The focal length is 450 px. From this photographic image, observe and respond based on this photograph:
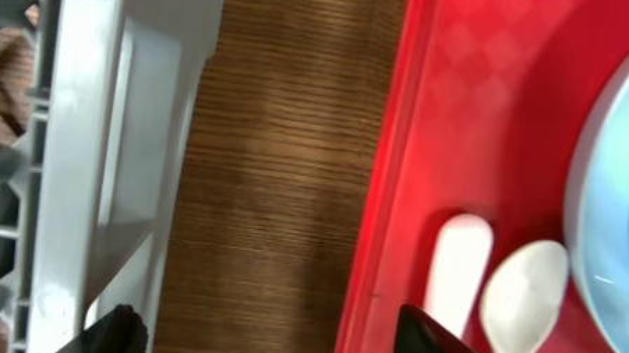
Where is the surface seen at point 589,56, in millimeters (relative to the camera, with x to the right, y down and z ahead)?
(108, -48, 188)

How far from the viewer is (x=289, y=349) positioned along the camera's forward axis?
20.1 centimetres

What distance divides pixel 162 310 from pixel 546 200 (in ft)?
0.55

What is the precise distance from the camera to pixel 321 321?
19.9cm

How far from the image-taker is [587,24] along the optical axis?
18.5cm

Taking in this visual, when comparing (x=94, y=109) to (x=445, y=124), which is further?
(x=445, y=124)

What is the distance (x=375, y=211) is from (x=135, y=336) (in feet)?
0.39

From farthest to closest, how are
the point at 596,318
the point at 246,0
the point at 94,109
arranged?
the point at 596,318 > the point at 246,0 > the point at 94,109

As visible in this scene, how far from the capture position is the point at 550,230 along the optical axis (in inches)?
7.97

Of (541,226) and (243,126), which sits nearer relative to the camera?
(243,126)

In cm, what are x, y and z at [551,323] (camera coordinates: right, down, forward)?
(10.0, 6.2, 20.2)

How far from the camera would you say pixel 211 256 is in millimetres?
186

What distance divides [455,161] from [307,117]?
6.4 cm

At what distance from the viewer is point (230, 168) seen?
0.589 feet

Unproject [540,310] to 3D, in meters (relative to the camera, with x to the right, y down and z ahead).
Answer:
(0.094, 0.056, 0.200)

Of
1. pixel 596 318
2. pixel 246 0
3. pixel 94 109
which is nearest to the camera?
pixel 94 109

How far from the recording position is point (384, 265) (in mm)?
197

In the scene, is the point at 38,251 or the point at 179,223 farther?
the point at 179,223

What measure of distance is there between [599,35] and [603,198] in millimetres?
64

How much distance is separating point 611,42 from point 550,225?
0.08 metres

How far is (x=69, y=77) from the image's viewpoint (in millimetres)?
72

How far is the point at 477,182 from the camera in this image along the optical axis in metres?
0.19

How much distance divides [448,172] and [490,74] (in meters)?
0.04
